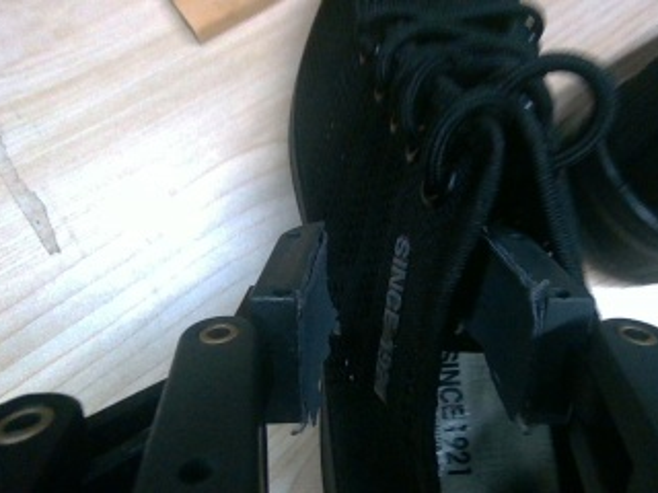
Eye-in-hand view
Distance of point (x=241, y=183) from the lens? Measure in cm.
20.2 cm
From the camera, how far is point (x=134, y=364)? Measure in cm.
18.4 cm
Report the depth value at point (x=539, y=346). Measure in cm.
7.3 cm
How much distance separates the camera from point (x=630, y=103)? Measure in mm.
156 mm
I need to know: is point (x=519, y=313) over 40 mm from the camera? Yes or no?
Yes
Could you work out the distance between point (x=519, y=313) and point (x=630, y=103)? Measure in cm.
12.8 cm
